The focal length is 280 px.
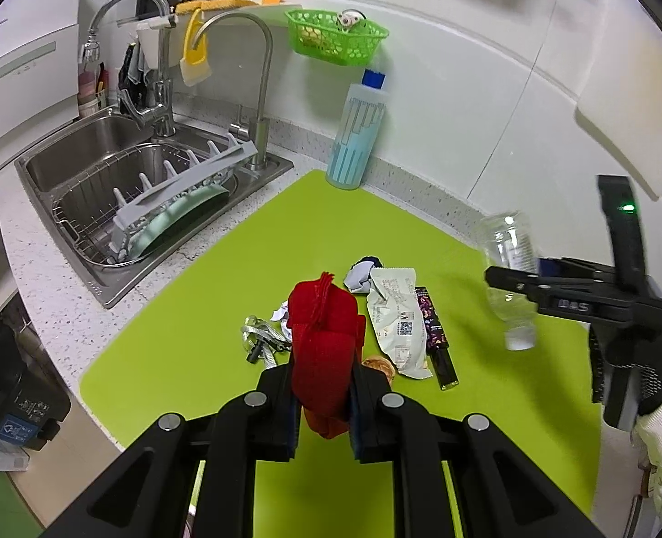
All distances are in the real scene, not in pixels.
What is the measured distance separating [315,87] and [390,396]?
0.522 metres

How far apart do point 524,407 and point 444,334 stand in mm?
160

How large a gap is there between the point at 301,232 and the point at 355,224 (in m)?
0.088

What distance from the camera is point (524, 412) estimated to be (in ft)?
0.867

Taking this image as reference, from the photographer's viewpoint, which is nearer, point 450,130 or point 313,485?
point 313,485

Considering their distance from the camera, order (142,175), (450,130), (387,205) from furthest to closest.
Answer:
(387,205) → (450,130) → (142,175)

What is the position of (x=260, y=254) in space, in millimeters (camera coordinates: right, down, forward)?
(-86, -18, 336)

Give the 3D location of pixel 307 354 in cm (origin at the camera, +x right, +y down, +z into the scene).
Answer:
(-0.7, 2.8, 8.7)

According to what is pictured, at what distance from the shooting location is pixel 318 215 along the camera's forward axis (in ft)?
1.348

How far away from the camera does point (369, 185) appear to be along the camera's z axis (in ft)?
1.666

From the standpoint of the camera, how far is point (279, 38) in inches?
15.41

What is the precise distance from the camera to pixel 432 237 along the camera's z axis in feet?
1.464

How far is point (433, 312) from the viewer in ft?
1.019

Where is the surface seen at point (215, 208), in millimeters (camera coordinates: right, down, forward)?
(-162, -87, 368)

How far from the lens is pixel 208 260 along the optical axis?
31.0cm

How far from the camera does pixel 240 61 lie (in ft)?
1.486

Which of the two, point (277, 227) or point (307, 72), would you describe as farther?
point (307, 72)

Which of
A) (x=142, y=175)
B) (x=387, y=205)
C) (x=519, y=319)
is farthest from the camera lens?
(x=387, y=205)

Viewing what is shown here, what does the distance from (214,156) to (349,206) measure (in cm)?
22.4

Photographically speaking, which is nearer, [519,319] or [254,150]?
[519,319]

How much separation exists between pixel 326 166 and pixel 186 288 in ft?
1.165

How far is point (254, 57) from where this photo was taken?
0.437m

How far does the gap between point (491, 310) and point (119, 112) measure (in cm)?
107.4
